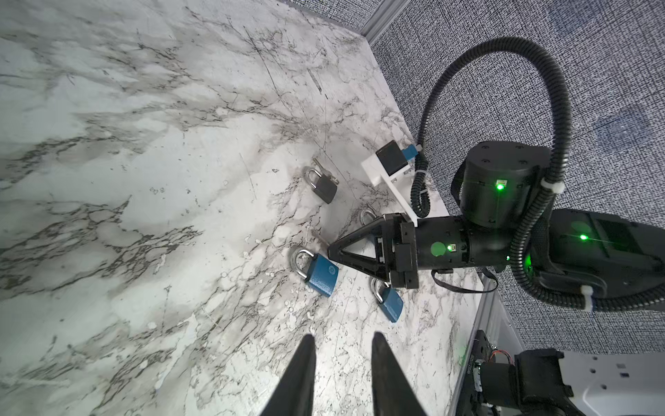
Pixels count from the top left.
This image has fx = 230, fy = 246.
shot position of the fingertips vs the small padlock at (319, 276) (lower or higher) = lower
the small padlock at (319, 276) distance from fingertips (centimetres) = 18
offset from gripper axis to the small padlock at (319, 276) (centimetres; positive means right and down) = -2, 9
